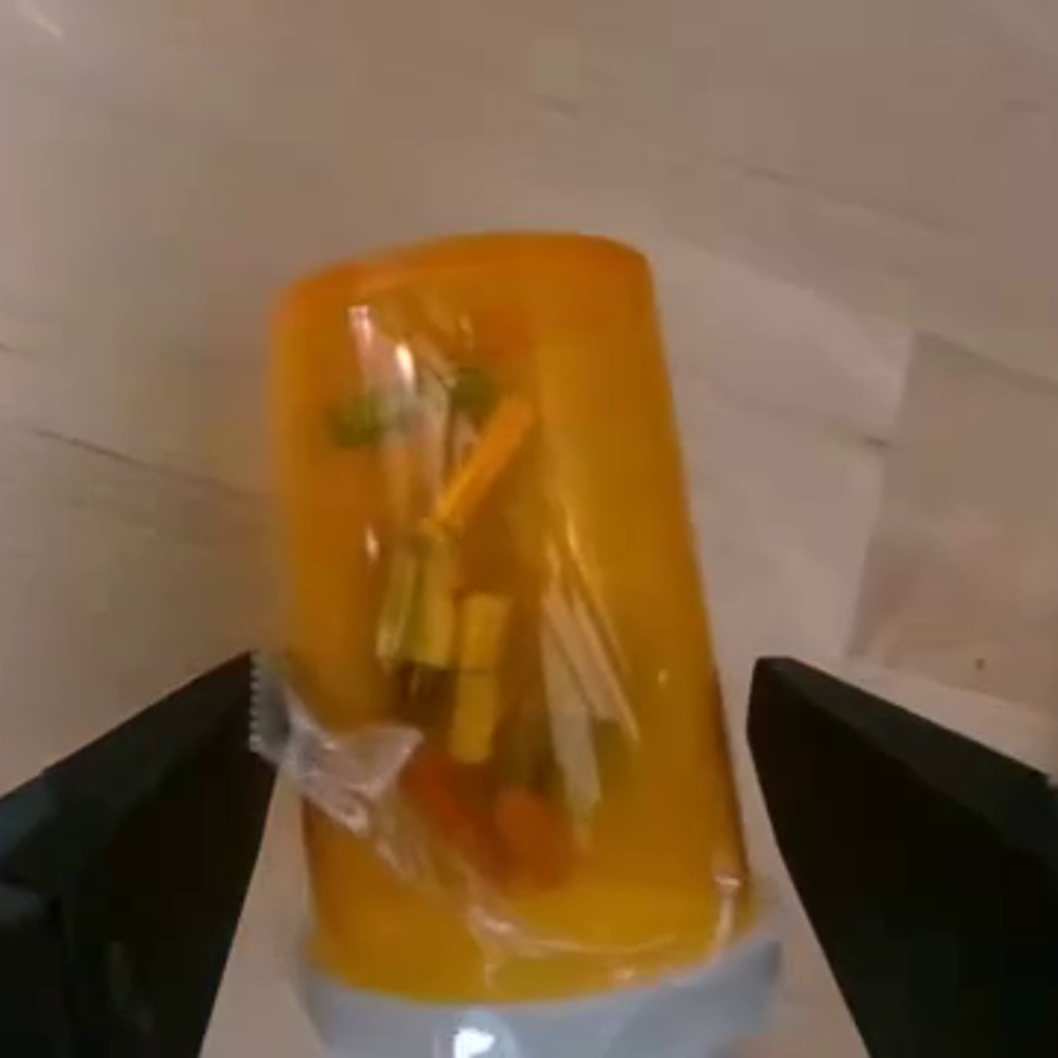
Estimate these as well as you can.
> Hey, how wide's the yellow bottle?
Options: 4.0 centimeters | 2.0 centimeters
4.0 centimeters
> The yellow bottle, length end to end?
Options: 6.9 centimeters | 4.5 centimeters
6.9 centimeters
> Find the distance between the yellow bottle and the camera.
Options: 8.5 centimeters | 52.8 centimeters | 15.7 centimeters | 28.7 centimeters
8.5 centimeters
